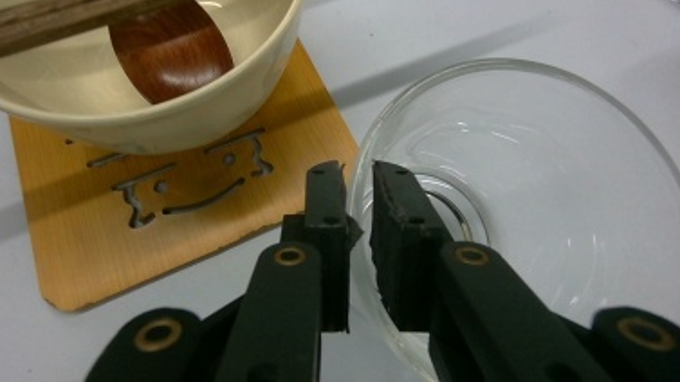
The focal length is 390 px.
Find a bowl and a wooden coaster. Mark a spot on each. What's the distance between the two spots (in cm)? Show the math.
Bowl: at (60, 85), depth: about 15.8 cm
Wooden coaster: at (132, 215), depth: about 16.3 cm
Gap across the image: about 6.0 cm
Depth gap = 16.3 - 15.8 = 0.5 cm
Total distance = sqrt(gap across the image^2 + depth gap^2) = sqrt(6.0^2 + 0.5^2) = 6.0 cm
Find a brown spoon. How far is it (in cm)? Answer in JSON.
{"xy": [168, 44], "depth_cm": 15.6}
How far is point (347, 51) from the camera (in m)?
0.202
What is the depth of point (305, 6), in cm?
21.3
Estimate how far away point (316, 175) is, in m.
0.109
